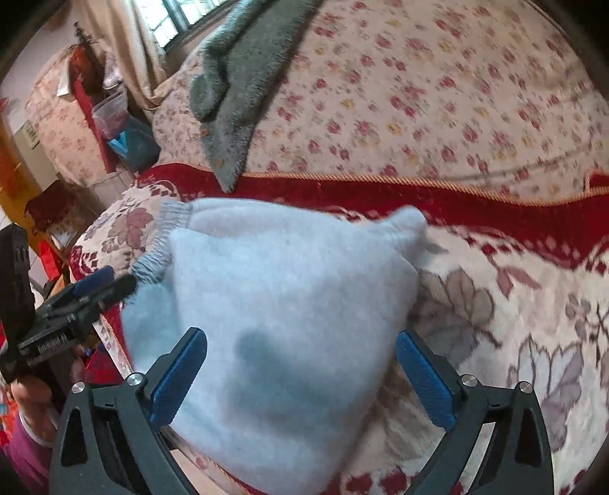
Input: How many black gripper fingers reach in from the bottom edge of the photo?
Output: Two fingers.
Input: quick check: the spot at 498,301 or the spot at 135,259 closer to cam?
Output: The spot at 498,301 is nearer the lens.
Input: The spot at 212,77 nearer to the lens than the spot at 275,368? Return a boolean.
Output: false
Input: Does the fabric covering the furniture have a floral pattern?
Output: Yes, it does.
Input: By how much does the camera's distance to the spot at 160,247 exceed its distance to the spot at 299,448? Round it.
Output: Roughly 11cm.
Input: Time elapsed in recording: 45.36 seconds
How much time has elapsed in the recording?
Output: The elapsed time is 45.36 seconds.
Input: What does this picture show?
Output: A pale blue-grey fleecy garment lies on furniture covered in flowered fabric with red trim, with a gripper in front of it and another hand-held gripper at the left.
